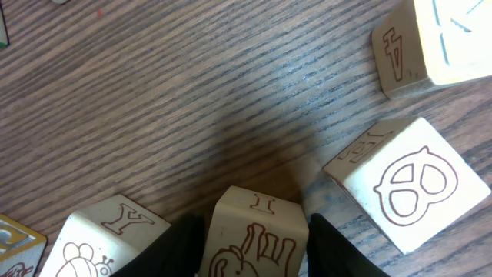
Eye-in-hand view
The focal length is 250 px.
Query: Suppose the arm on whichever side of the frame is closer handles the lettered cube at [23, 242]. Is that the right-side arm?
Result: no
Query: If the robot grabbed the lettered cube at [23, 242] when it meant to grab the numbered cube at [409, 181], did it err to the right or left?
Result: left
